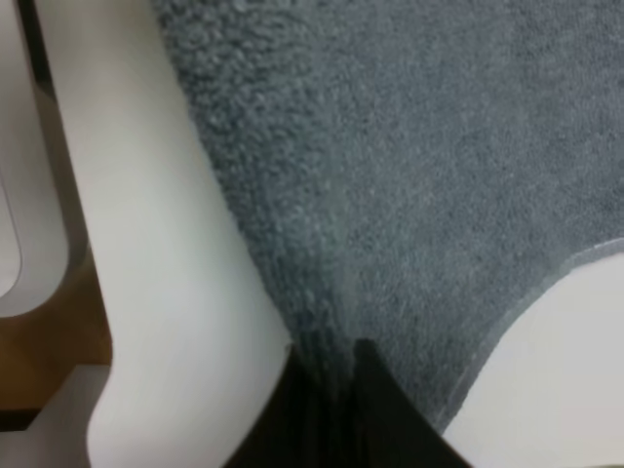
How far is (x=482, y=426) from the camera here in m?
0.268

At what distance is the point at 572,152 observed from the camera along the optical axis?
224mm

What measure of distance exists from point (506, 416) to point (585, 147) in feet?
0.400

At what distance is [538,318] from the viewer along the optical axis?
0.248 metres

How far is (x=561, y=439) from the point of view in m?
0.267

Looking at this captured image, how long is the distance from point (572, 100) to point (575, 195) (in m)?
0.035

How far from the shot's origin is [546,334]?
0.251 meters

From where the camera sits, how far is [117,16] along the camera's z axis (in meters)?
0.189

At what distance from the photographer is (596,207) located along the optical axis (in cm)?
22.8

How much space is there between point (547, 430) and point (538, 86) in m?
0.151

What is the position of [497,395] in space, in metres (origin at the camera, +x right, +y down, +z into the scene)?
(0.080, 0.070, 0.262)

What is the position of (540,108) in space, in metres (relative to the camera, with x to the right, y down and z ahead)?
(0.083, -0.046, 0.219)

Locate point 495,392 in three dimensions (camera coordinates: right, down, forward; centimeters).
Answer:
(7.9, 6.9, 26.2)

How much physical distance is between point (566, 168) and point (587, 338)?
0.247 ft

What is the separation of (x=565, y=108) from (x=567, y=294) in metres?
0.075

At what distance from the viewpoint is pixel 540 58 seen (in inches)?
8.46

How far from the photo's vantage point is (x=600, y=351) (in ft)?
0.825
